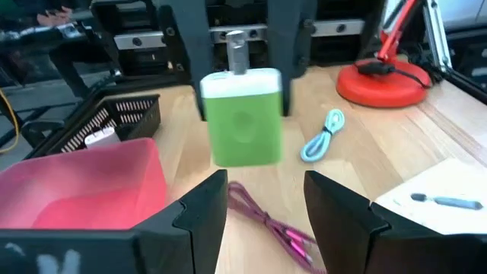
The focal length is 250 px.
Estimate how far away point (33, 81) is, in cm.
299.5
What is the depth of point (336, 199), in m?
0.075
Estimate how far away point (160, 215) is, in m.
0.065
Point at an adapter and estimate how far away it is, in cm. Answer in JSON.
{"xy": [243, 114], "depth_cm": 10.3}
